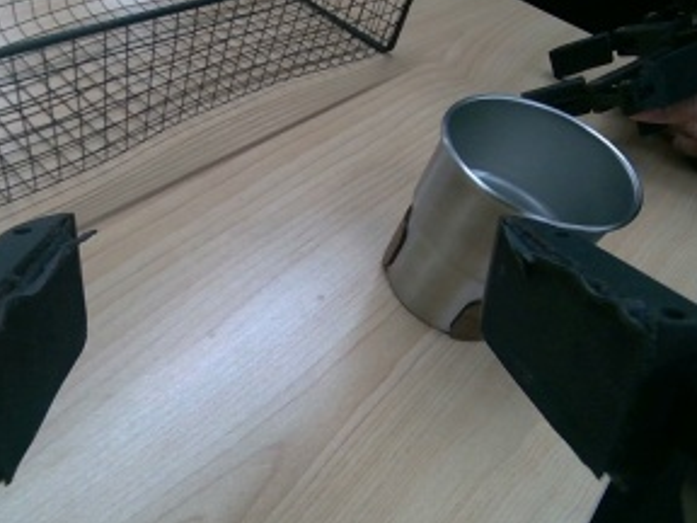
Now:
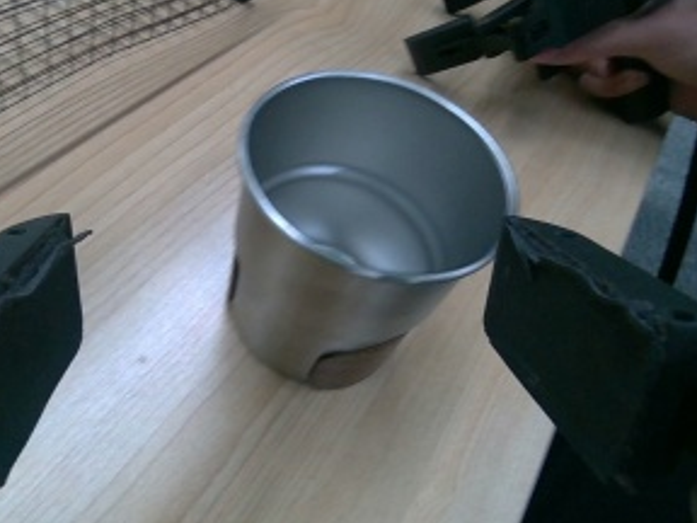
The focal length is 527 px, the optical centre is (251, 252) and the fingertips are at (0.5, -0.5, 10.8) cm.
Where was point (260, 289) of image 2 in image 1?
[431, 243]
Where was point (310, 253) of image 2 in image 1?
[497, 200]
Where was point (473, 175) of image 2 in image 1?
[601, 178]
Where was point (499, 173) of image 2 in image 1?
[627, 175]
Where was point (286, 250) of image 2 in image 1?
[474, 200]
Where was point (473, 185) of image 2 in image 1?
[601, 186]
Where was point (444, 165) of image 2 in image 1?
[577, 173]
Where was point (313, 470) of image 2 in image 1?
[453, 394]
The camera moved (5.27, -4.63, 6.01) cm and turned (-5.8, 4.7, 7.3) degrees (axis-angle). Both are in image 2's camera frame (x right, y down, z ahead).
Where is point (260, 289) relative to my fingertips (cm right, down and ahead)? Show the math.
In image 1: (431, 243)
Lens distortion: small
Corrected for the turn = (431, 243) rotated by (5.8, -4.7, -7.3) degrees = (379, 171)
Disparity in x = 379 - 260 = 119 px
Pixels from centre = 379 - 251 = 128 px
Depth = (focal length * move right - pixels from centre * move ahead) / disparity = (527 * 5.27 - 128 * 6.01) / 119 = (2777.29 - 769.28) / 119 = 2008.01 / 119 = 16.9 cm
Right of the camera = (x - centre x) * depth / focal length = (260 - 251) * 16.9 / 527 = 0.3 cm
Down from the camera = (y - centre y) * depth / focal length = (289 - 252) * 16.9 / 527 = 1.2 cm
Offset = (right, down, depth) - fingertips = (0.3, 1.2, 16.9) - (0.5, -0.5, 10.8) = (-0.2, 1.7, 6.1) cm
Between the fingers? no
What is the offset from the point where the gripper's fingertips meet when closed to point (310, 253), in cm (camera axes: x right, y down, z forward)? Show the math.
In image 1: (497, 200)
Lens distortion: small
Corrected for the turn = (497, 200) rotated by (5.8, -4.7, -7.3) degrees = (438, 120)
Disparity in y = 120 - 253 = -133 px
Pixels from centre = 120 - 252 = -132 px
Depth = (focal length * move down - pixels from centre * move ahead) / disparity = (527 * (-4.63) - (-132) * 6.01) / (-133) = (-2440.01 - (-793.32)) / (-133) = -1646.69 / (-133) = 12.4 cm
Right of the camera = (x - centre x) * depth / focal length = (310 - 251) * 12.4 / 527 = 1.4 cm
Down from the camera = (y - centre y) * depth / focal length = (253 - 252) * 12.4 / 527 = 0.0 cm
Offset = (right, down, depth) - fingertips = (1.4, 0.0, 12.4) - (0.5, -0.5, 10.8) = (0.9, 0.5, 1.6) cm
Between the fingers? maybe
